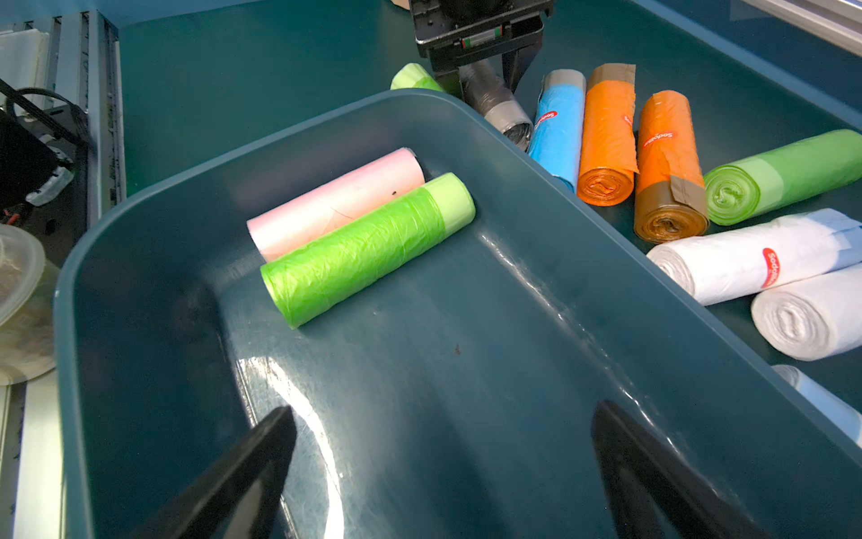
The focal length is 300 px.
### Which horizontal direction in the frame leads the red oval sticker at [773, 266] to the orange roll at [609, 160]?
left

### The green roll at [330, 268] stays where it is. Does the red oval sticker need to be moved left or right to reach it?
left

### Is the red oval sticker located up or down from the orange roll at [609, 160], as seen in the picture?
down

